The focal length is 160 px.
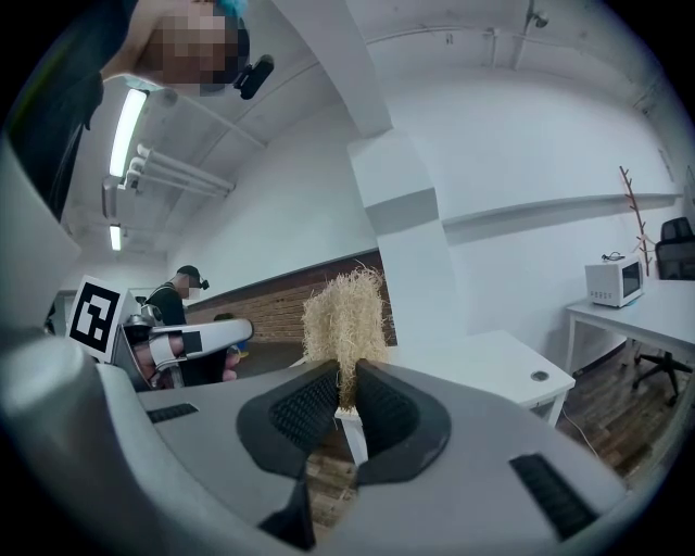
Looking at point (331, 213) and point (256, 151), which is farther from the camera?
point (256, 151)

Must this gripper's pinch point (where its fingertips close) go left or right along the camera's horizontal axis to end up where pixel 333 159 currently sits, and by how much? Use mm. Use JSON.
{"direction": "left", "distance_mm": 119}

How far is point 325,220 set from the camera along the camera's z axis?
1.188 m

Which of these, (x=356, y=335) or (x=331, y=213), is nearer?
(x=356, y=335)

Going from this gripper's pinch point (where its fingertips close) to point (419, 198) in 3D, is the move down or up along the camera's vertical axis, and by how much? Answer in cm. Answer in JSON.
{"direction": "up", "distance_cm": 49.3}

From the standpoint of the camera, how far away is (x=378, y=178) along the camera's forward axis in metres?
0.850

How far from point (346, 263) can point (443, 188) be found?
85.9 centimetres

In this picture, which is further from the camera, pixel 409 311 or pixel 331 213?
pixel 331 213

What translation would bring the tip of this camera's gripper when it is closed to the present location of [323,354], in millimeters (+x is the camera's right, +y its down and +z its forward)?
(-13, 4, 11)

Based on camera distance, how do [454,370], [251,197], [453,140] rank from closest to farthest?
1. [454,370]
2. [453,140]
3. [251,197]

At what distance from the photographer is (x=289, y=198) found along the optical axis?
51.58 inches

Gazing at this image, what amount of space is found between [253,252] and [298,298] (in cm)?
63.9

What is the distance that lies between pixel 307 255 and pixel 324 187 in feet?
1.845

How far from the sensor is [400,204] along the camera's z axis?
33.20 inches

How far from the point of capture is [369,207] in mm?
876

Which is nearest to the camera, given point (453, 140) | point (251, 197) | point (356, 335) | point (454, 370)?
point (356, 335)

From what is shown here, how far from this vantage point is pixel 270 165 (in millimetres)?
1413

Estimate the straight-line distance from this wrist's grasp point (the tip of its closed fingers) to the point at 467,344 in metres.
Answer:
0.879

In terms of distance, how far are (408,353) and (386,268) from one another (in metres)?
0.501

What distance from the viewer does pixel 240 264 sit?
153.3 centimetres

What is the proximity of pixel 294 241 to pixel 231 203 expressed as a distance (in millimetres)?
1186

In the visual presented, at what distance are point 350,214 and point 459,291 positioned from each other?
92.1 centimetres

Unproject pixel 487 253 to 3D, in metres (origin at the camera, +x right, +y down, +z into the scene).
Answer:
(0.919, -0.169, 0.901)

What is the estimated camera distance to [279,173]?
136.3 centimetres

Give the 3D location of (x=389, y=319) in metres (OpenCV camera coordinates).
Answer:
(0.290, 0.298, 1.154)

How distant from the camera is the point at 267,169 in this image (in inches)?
56.14

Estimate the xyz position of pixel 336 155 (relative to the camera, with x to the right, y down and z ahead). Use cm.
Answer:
(-10.8, -101.0, 115.9)
